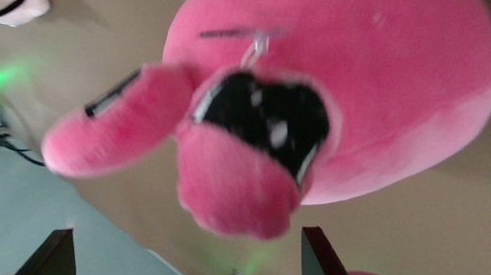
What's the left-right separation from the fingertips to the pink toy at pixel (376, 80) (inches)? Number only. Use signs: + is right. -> 3
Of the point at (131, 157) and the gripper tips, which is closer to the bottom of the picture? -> the gripper tips
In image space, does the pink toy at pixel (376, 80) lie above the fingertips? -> yes
